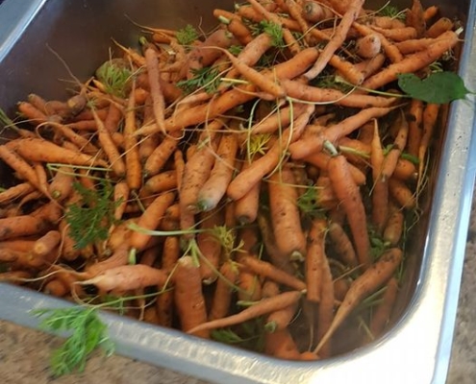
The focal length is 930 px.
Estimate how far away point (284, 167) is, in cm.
100.5
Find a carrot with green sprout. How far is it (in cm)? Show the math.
Location: (350, 205)
Opposite edges: (334, 153), (367, 267)
Apparent span = sqrt((367 - 334)^2 + (267 - 153)^2) = 119 px
Real span ≈ 12.5 cm
Distance = focal length * real span / apparent span = 930 * 12.5 / 119 = 97.7 cm
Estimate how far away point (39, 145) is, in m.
1.095
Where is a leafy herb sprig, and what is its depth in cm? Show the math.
Location: (77, 337)
Opposite edges: (59, 308), (85, 367)
Apparent span = sqrt((85 - 59)^2 + (367 - 308)^2) = 64 px
Real span ≈ 5.7 cm
Distance = focal length * real span / apparent span = 930 * 5.7 / 64 = 82.8 cm
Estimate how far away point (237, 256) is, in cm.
98.0
